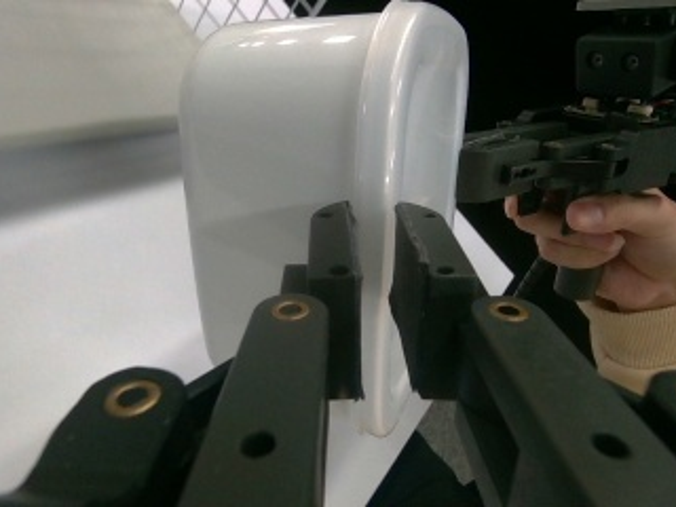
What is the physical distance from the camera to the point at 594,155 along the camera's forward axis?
21.8cm

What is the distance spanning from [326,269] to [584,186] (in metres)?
0.211

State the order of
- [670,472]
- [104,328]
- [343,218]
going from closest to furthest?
[670,472] → [343,218] → [104,328]

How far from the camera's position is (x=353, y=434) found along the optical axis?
0.988 ft

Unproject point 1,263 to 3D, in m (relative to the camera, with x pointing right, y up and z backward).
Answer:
(-0.170, -0.005, -0.231)

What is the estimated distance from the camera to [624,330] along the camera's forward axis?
30.1cm

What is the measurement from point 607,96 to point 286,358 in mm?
260

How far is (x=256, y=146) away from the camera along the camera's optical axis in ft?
0.477

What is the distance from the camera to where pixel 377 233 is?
127 millimetres

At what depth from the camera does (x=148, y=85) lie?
35.0 centimetres

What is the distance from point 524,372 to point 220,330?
0.438ft

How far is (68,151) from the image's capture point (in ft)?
0.955

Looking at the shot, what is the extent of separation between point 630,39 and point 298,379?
0.832ft

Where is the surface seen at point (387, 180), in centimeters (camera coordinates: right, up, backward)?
(1.3, 2.0, -12.4)

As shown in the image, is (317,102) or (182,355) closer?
(317,102)

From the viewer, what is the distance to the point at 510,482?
0.066 meters

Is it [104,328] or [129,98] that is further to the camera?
[129,98]

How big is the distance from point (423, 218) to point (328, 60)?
0.186ft

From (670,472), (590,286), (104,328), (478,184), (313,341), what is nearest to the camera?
(670,472)

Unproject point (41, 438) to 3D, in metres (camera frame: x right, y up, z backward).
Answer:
(-0.131, -0.081, -0.201)

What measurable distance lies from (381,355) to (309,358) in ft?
0.275

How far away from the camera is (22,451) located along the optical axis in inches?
7.67
